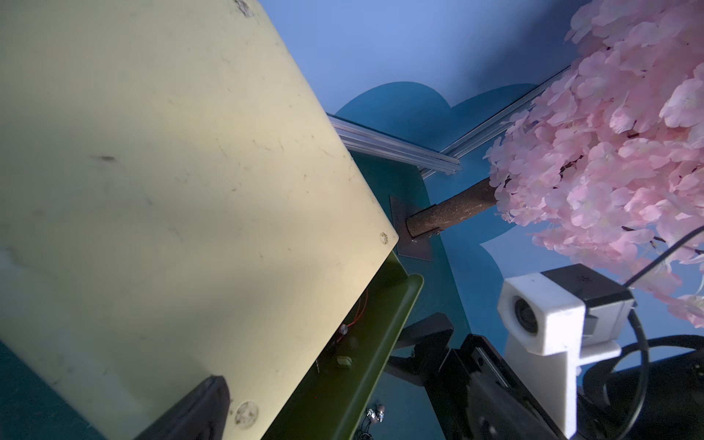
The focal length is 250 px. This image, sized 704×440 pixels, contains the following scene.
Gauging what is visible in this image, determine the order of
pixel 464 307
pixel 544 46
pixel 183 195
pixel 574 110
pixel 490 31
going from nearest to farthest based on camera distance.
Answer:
pixel 183 195, pixel 574 110, pixel 490 31, pixel 544 46, pixel 464 307

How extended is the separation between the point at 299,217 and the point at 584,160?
0.387 meters

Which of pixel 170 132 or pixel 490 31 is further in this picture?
pixel 490 31

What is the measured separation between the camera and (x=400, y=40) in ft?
1.172

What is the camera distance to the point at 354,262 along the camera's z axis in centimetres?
16.4

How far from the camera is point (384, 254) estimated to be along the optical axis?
187mm

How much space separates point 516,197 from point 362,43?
1.071 ft

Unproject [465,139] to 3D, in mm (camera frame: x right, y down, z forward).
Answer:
(332, -249, 693)

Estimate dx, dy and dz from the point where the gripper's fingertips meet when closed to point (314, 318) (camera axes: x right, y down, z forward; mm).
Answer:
(-19, -7, 39)

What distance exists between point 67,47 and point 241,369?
0.456 ft

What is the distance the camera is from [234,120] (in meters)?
0.133

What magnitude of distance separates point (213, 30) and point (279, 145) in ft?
0.226

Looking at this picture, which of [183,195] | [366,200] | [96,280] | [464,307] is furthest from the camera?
[464,307]

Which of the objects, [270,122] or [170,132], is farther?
[270,122]

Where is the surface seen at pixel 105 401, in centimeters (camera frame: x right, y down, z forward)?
(-8.1, 5.2, 8.1)

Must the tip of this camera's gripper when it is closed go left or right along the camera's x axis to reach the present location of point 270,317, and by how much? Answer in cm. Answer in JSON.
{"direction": "left", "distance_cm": 3.8}

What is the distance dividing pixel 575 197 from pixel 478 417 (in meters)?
0.315

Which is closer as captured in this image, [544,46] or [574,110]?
[574,110]

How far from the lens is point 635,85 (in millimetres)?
279

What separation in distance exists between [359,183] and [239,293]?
0.370 feet

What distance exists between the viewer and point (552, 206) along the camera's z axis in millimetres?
324

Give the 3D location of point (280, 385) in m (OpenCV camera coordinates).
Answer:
(-0.032, 0.066, 0.114)

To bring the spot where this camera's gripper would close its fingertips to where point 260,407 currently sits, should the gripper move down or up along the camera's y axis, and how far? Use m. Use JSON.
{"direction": "down", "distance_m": 0.020}

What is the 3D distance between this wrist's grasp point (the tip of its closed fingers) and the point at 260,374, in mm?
43

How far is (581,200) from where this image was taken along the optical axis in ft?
0.921

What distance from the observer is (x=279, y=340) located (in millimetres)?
119

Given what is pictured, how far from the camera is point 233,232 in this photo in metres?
0.118
